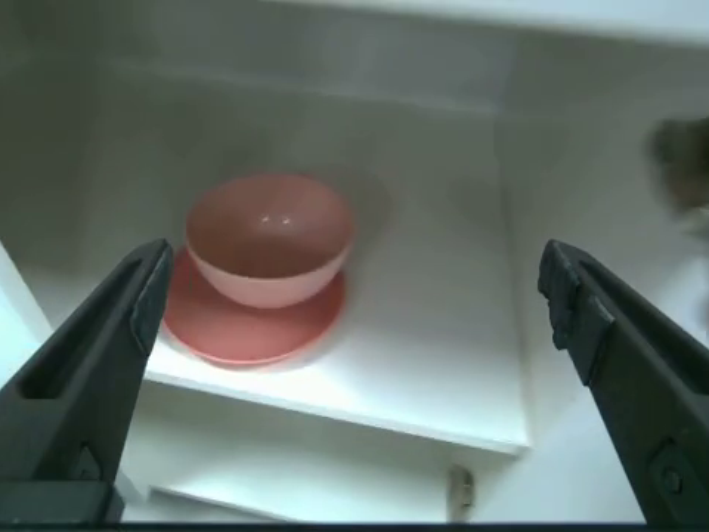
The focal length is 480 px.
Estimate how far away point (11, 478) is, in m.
0.061
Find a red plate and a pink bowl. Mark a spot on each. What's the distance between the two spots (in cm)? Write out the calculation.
Red plate: at (237, 334), depth ≈ 37.8 cm
Pink bowl: at (271, 226), depth ≈ 43.8 cm
Gap in the image plane ≈ 9.2 cm
Depth gap = 43.8 - 37.8 = 6.0 cm
Straight-line distance = sqrt(gap in the image plane^2 + depth gap^2) = sqrt(9.2^2 + 6.0^2) = 11.0 cm
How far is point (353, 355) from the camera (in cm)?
38.3
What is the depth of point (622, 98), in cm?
29.8
